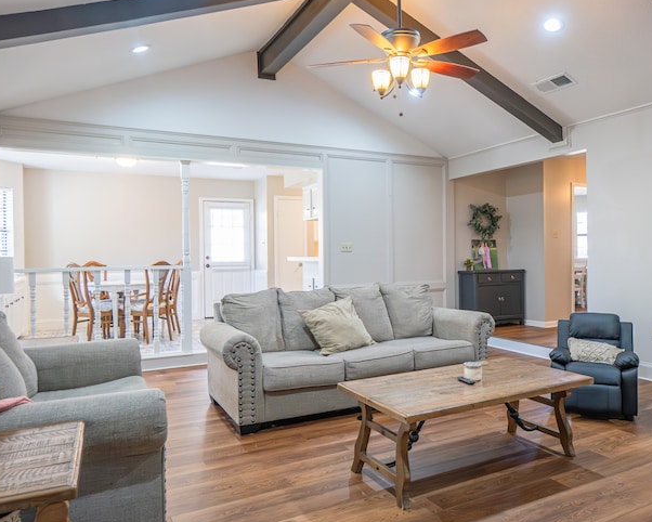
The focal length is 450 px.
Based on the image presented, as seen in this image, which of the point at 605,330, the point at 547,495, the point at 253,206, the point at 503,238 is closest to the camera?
the point at 547,495

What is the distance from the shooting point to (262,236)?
334 inches

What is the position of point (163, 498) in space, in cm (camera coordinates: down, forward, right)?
(99, 187, -68)

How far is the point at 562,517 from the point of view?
2.09m

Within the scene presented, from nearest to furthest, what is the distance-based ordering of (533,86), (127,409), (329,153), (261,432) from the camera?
(127,409)
(261,432)
(533,86)
(329,153)

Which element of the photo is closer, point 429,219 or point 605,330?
point 605,330

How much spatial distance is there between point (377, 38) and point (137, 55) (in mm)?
2385

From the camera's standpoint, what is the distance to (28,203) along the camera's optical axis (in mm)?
7301

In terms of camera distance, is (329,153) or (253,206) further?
(253,206)

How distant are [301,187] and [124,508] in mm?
6516

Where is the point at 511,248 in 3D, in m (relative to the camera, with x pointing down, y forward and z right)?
(-0.20, 7.44, 3.02)

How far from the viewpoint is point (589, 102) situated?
445 cm

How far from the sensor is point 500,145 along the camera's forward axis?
5.73 meters

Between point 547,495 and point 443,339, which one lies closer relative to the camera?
point 547,495

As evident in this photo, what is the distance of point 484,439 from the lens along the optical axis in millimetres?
2987

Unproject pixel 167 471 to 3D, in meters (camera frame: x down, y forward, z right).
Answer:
(1.19, 2.55, -0.90)

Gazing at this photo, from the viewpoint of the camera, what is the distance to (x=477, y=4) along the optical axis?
12.4ft

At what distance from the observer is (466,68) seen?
3.19 metres

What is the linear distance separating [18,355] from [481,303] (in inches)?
227

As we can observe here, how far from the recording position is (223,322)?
11.9 feet

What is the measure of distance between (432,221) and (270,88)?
2.84 metres

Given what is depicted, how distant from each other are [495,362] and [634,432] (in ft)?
3.37

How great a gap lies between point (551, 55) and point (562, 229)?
365cm
